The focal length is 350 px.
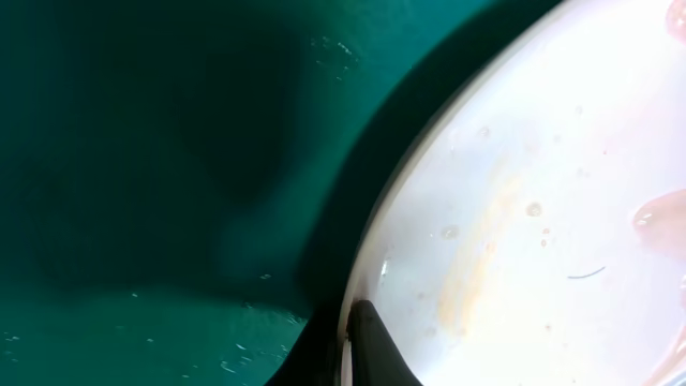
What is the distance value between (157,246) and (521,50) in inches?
3.79

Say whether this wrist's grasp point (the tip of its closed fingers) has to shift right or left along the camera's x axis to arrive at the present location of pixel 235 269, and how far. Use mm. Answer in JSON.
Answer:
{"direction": "left", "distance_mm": 26}

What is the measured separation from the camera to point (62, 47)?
63mm

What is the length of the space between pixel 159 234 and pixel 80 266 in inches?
0.75

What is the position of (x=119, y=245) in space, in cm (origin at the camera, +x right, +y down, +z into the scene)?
(-5.1, 1.2, 7.8)

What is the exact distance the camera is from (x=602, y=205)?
0.104 metres

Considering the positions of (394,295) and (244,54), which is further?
(394,295)

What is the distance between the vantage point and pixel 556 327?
120mm

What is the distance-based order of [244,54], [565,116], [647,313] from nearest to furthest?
[244,54], [565,116], [647,313]

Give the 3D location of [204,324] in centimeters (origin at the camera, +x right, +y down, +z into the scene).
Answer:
(-3.7, 3.4, 9.0)

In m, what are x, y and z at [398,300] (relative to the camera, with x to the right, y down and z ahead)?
(0.015, 0.030, 0.099)

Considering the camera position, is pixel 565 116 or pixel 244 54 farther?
pixel 565 116

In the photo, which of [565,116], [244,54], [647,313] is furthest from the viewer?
[647,313]

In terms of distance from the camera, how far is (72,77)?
6.5 centimetres

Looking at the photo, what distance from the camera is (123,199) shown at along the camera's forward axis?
75 mm

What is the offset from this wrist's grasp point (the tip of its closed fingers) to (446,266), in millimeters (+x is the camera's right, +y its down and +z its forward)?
(30, -13, 4)

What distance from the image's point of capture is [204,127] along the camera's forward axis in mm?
73

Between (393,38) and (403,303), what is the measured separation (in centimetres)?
7.0

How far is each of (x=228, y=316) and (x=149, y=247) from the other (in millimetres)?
27

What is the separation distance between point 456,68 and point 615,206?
0.231 ft

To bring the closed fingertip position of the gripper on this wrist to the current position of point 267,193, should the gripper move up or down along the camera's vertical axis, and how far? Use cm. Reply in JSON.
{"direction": "up", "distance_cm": 3.4}

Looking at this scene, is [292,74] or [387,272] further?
[387,272]

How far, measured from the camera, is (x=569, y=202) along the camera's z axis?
101mm

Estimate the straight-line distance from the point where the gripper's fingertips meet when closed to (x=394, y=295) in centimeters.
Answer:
1.6

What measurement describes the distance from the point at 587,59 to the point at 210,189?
9.6 centimetres

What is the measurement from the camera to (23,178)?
0.228 feet

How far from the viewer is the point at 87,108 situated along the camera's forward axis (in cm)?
6.7
